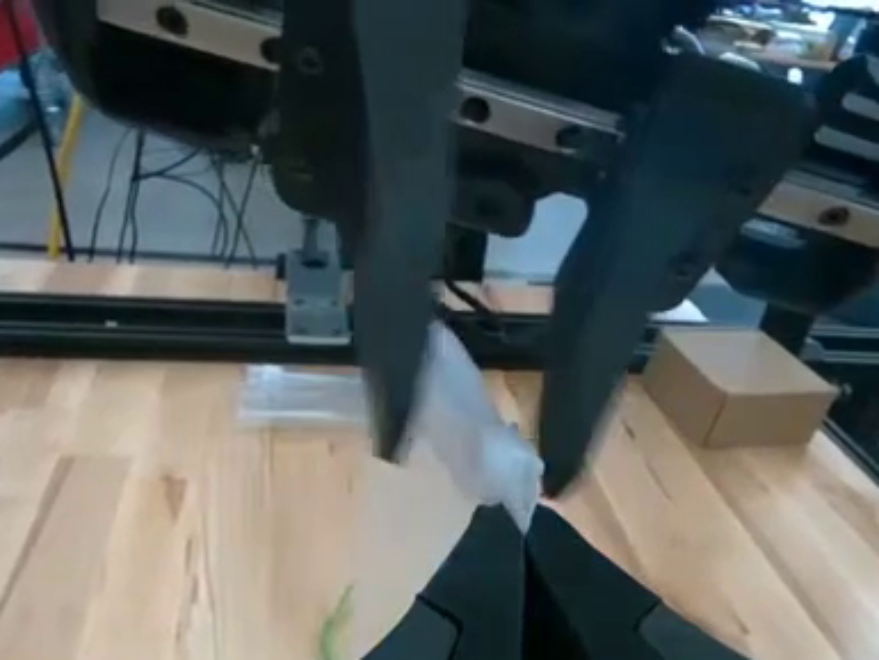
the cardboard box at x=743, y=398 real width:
14.4 centimetres
